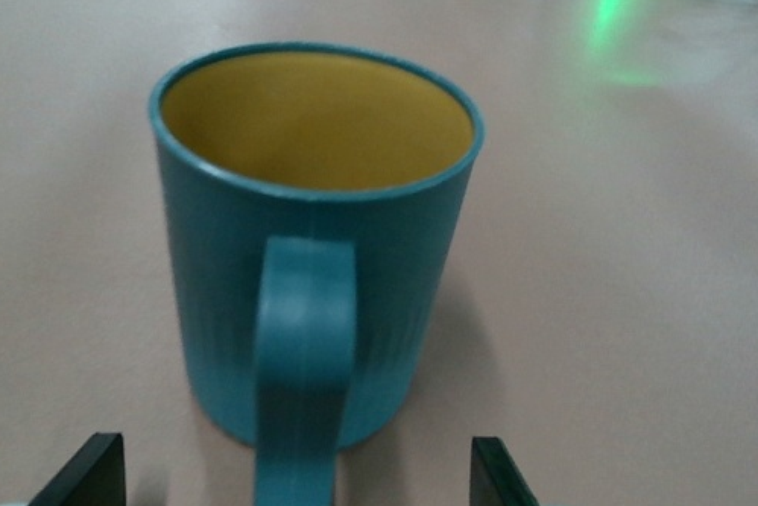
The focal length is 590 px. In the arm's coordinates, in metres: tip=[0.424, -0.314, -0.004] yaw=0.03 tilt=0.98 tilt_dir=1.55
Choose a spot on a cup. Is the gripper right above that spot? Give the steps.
Cup: pixel (316, 248)
Where the gripper would land: (300, 446)
Error right in the picture ≈ 0.001 m
Error up in the picture ≈ 0.000 m
Picture right, in the arm's axes = (cos(yaw), sin(yaw)) = (cos(0.03), sin(0.03)) = (1.000, 0.030)
Picture up, in the arm's axes = (-sin(yaw), cos(yaw)) = (-0.030, 1.000)
Move = error right × picture right + error up × picture up = 0.001 × (1.000, 0.030) + 0.000 × (-0.030, 1.000) = (0.001, 0.000) m
New position = tip + move = (0.424, -0.314) + (0.001, 0.000) = (0.425, -0.314) m
Distance to move = √(0.001² + 0.000²) = 0.001 m
Lined up (within 0.02 m)? 0.001 < 0.02, so yes
